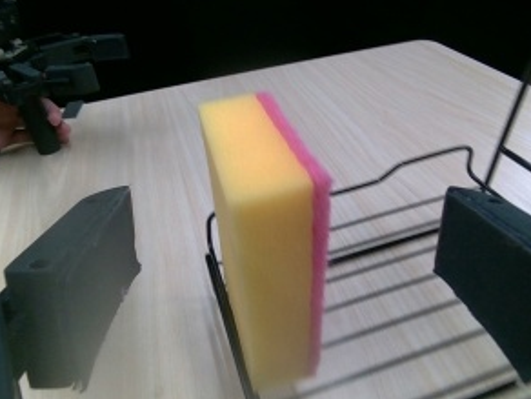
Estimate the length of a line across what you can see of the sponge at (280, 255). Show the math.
Actual span ≈ 11.8 cm
Opposite edges: (256, 94), (299, 377)
Span in the image = √((299 - 256)² + (377 - 94)²) = 286 px
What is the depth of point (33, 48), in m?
0.378
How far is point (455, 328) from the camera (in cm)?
22.4
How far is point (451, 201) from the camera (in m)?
0.095
